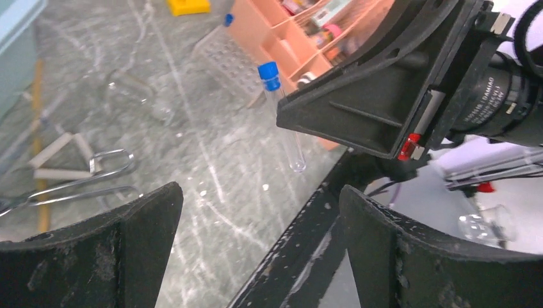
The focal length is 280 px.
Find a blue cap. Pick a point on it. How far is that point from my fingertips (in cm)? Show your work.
Where the fingertips would meet: at (259, 188), depth ≈ 14.9 cm
Blue cap: at (268, 70), depth ≈ 17.6 cm
Forward = object depth - fingertip depth = 17.6 - 14.9 = 2.7 cm
Right of the fingertips ≈ 0.5 cm
Down from the fingertips ≈ -7.1 cm
Total distance = √(forward² + right² + down²) = √(2.7² + 0.5² + (-7.1)²) = 7.6 cm
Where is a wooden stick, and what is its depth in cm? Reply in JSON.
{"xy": [44, 212], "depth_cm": 30.2}
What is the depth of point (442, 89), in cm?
16.7
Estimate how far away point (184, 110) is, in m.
0.433
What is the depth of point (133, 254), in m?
0.098
